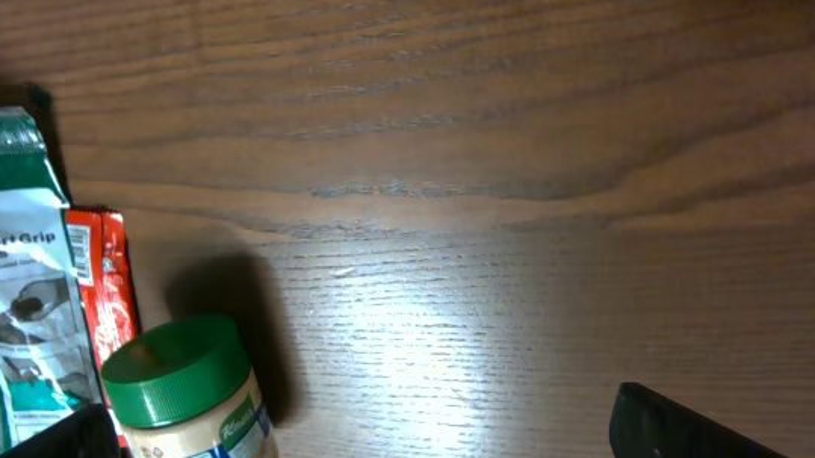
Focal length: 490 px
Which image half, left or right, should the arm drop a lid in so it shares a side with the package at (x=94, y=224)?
Left
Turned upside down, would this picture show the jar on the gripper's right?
Yes
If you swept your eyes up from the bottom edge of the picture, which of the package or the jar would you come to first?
The jar
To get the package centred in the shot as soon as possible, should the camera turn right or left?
Left
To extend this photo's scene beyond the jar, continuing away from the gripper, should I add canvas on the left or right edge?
Left
